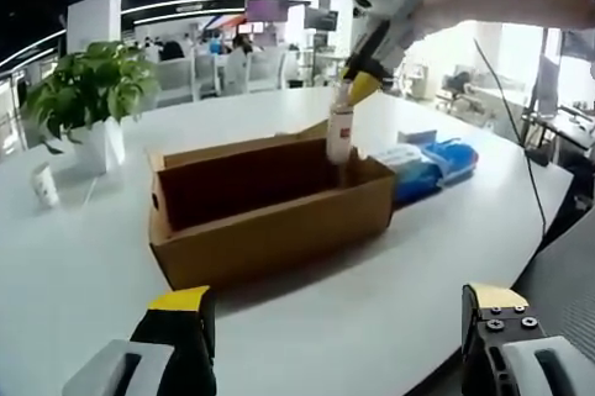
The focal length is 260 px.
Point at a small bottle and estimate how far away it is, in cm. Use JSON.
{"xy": [341, 115], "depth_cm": 33.4}
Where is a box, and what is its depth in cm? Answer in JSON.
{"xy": [217, 238], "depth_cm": 21.8}
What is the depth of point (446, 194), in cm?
45.9
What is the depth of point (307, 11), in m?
3.36
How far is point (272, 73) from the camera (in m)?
2.45
